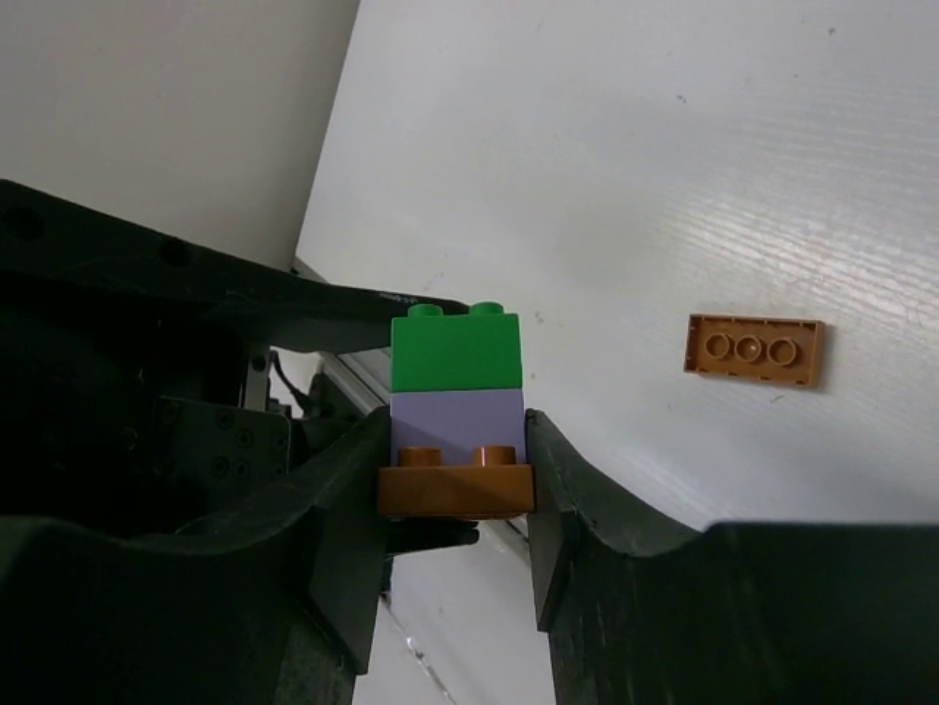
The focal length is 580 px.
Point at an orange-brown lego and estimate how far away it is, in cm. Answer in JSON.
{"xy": [778, 351], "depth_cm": 27.8}
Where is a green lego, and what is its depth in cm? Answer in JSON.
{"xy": [442, 353], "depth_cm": 14.1}
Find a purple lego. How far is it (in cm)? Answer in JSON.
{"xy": [455, 422], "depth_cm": 13.5}
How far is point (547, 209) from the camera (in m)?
0.40
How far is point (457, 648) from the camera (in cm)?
43.7
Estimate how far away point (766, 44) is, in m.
0.29
